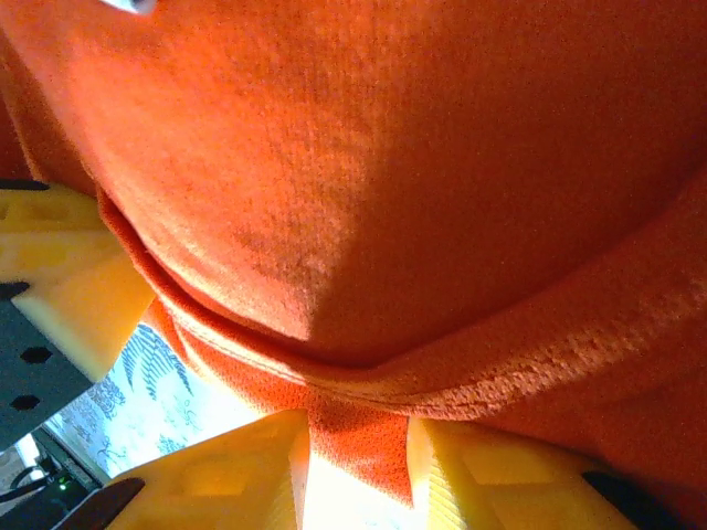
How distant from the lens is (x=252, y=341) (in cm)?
9.8

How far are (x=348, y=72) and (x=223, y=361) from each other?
0.081 meters

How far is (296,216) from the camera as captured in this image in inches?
3.14

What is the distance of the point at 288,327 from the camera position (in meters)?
0.091

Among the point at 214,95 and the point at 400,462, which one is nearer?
the point at 214,95

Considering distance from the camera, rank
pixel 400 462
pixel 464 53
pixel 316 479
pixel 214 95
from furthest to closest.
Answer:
pixel 316 479 > pixel 400 462 > pixel 214 95 > pixel 464 53

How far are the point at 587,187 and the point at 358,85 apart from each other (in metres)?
0.037

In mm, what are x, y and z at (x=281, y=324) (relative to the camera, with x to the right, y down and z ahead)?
(-16, 13, 92)

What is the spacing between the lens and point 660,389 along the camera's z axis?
62 mm

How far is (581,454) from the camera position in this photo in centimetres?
6.9

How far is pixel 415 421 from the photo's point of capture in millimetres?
89

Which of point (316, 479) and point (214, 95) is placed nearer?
point (214, 95)

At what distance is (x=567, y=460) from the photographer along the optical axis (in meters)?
0.066

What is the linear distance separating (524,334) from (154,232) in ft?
0.266

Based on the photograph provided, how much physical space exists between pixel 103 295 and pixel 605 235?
11.4 cm

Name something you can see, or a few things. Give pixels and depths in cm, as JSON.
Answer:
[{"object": "t-shirt", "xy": [365, 188], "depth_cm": 7.1}]

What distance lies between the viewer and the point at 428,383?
7.8cm

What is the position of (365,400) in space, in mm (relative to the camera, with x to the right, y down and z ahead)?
(2, 28, 89)
